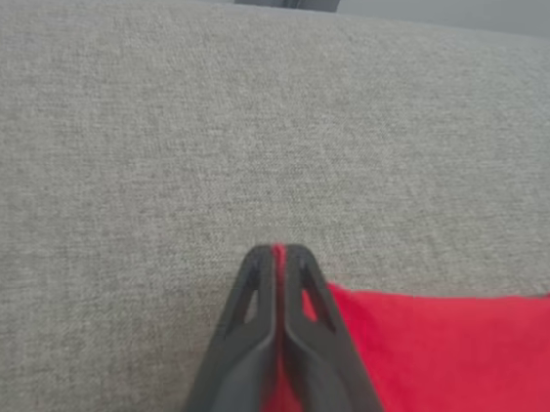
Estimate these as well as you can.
The distance from the camera to the spot at (247, 235) is 14 cm.
The distance from the camera to the spot at (96, 81) is 16 cm.
The distance from the camera to the spot at (102, 390) is 10 cm.
The distance from the camera to the spot at (58, 300) is 11 cm.
